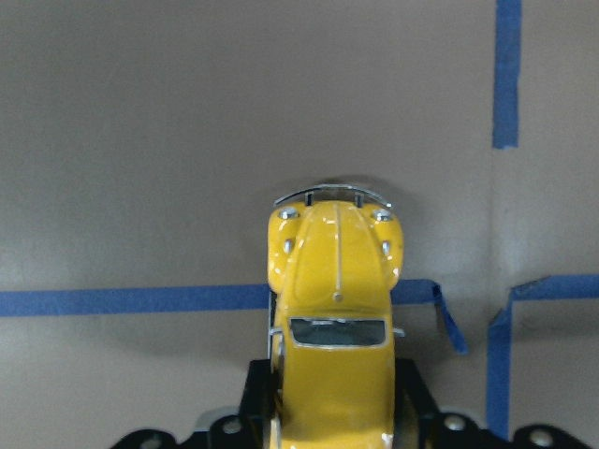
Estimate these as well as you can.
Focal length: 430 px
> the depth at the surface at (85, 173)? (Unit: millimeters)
167 mm.
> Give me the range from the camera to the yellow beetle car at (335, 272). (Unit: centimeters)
14.2 cm.
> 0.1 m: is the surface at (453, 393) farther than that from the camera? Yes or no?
Yes.
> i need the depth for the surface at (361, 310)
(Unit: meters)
0.140 m.
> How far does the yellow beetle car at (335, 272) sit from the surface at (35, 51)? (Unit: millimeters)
139 mm.
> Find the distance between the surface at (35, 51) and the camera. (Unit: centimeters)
16.1 cm.
